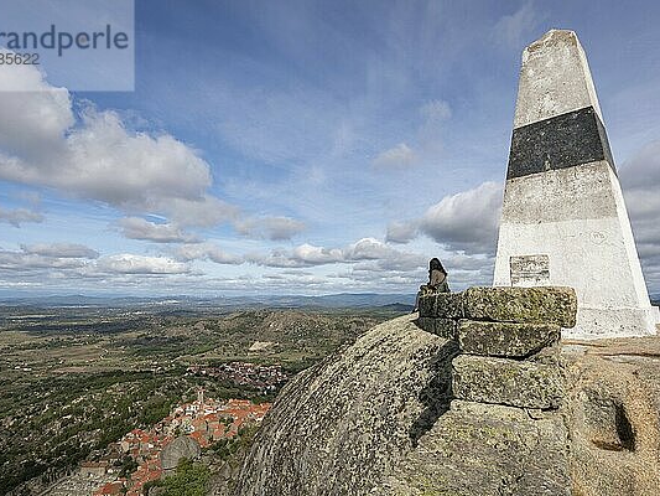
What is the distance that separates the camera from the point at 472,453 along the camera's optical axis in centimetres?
309

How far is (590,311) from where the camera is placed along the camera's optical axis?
285 inches

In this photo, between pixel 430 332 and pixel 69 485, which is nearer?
pixel 430 332

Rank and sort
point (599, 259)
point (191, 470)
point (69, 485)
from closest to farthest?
point (599, 259)
point (191, 470)
point (69, 485)

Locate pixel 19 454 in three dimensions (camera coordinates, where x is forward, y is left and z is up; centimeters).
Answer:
(7367, 5480, -3636)

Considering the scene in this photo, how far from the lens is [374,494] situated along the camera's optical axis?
9.67ft

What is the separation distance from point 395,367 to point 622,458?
2154 millimetres

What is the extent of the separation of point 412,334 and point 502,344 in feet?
6.20

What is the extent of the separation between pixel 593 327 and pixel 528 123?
13.4 feet

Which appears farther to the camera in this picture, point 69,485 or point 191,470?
point 69,485

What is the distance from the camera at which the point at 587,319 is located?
725cm

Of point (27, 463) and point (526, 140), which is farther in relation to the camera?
point (27, 463)

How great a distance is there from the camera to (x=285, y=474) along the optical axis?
487 centimetres

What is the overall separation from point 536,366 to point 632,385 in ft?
5.22

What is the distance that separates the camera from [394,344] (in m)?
5.40

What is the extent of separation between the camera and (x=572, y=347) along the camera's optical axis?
5.78 metres

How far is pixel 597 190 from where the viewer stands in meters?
7.50

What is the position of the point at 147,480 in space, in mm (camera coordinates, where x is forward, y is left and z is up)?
(49488, 21410, -27291)

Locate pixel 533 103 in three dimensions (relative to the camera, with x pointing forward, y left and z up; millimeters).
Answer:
(8599, -4040, 2871)

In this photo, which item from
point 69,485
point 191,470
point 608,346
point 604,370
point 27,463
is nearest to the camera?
point 604,370

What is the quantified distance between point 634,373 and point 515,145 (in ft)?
17.8

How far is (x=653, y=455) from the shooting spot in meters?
3.70

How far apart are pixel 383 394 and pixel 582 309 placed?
459 centimetres
